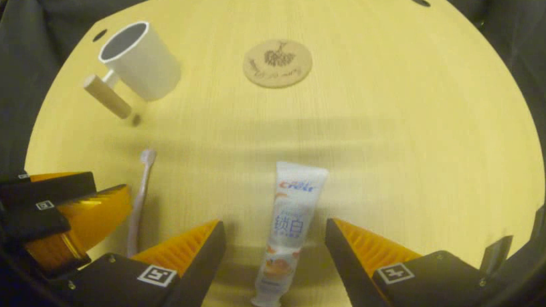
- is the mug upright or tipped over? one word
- Upright
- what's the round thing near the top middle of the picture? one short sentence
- It's a round brown coaster with a dark design on it.
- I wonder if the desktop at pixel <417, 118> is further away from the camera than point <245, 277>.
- Yes.
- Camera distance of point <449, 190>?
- 166 millimetres.
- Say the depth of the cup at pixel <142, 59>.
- 170 millimetres.
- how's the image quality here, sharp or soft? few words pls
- Soft and a bit hazy
